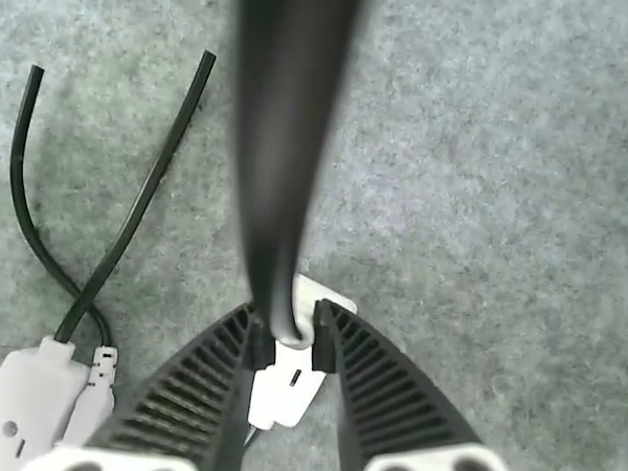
<question>Give the depth of the white plug at (286, 396) relative to the camera. I need it in centimeters. Digits only.</question>
<answer>18.9</answer>
<question>What's the depth to point (493, 374) (centimeters)? Digits only.</question>
<answer>19.1</answer>
<question>farther from camera: point (50, 67) than point (422, 249)?</question>
<answer>yes</answer>
<question>What's the depth of point (444, 146) in this frame (centimeters)? Digits only.</question>
<answer>20.0</answer>
<question>Is distance camera to point (368, 76) smaller than 45 centimeters?</question>
<answer>yes</answer>
<question>Need depth of point (2, 181) from the camera. I need it in centimeters. Digits only.</question>
<answer>22.0</answer>
